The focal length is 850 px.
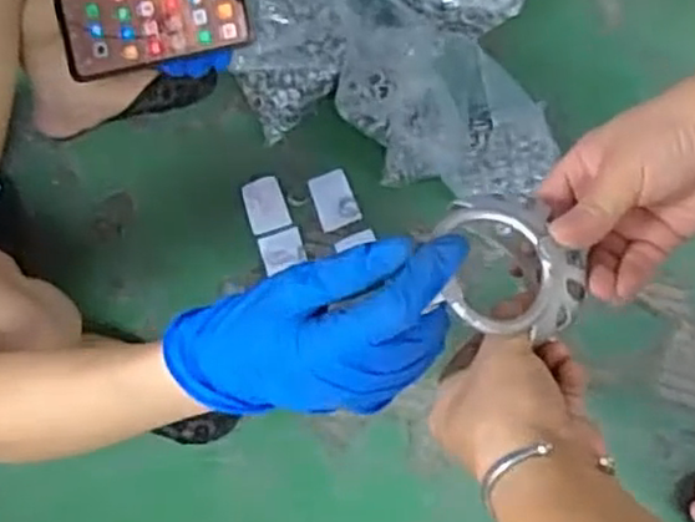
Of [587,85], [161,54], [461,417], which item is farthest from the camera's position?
[587,85]

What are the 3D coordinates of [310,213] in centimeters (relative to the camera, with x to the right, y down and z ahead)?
(-4.8, -6.3, 112.7)

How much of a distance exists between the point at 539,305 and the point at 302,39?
2.647ft

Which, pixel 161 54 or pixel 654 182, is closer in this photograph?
pixel 654 182

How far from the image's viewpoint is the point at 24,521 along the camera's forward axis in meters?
1.08

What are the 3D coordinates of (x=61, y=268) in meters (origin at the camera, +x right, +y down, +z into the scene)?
(-0.365, 0.009, 1.113)

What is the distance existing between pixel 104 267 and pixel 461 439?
32.40 inches

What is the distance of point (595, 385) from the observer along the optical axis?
101.3 cm

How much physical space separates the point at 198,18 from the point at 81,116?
510 mm

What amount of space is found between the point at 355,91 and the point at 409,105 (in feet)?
0.26

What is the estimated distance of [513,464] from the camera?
348 millimetres

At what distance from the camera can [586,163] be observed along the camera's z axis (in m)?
0.43

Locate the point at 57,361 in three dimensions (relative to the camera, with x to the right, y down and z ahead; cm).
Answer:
(-16.7, 5.8, 50.6)

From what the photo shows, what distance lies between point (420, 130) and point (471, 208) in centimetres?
67.9

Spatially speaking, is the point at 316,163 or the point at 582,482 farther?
the point at 316,163

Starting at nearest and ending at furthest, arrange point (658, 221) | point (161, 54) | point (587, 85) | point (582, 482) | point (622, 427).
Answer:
point (582, 482) → point (658, 221) → point (161, 54) → point (622, 427) → point (587, 85)

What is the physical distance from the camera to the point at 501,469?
351 mm

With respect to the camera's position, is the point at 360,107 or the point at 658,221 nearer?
the point at 658,221

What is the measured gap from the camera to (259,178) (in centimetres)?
114.0

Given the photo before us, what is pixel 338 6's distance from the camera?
1.14m

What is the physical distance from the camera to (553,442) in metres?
0.36

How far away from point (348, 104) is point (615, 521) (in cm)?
84.0

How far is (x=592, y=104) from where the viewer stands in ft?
3.65
